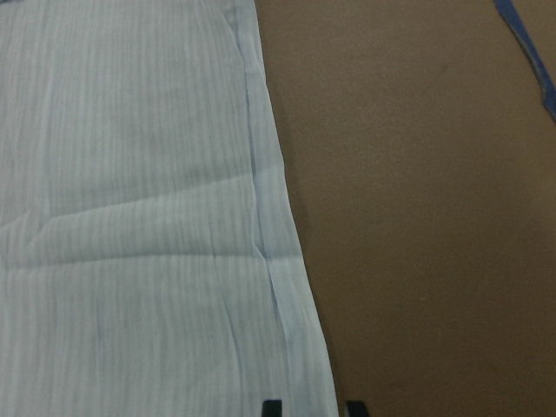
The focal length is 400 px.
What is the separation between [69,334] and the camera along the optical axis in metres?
0.185

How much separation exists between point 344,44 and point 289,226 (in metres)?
0.115

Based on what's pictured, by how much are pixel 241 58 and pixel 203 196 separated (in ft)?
0.295

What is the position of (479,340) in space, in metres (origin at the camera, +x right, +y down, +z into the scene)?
(0.082, 0.054, 0.163)

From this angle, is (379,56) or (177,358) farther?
(379,56)

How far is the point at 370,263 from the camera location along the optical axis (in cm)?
18.1

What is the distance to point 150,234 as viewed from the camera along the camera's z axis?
0.199 m

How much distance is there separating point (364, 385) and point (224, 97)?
0.532ft

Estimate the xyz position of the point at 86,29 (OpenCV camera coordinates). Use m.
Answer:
(-0.126, -0.117, 0.262)

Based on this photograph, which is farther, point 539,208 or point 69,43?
point 69,43

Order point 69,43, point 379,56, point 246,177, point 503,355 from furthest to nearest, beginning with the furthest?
1. point 69,43
2. point 379,56
3. point 246,177
4. point 503,355

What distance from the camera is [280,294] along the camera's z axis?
17.9cm

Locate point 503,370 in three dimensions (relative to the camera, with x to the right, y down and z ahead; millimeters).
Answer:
(88, 64, 158)

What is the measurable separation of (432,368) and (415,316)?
21 millimetres

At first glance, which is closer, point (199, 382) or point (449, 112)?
point (199, 382)

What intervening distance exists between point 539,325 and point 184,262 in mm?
155

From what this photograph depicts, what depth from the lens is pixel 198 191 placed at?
205 millimetres

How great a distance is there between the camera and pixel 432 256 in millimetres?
178

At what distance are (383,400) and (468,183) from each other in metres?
0.104

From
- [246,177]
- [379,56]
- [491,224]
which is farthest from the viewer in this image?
[379,56]

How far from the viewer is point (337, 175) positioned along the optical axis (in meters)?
0.200

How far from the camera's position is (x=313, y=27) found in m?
0.240

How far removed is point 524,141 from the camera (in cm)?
19.4
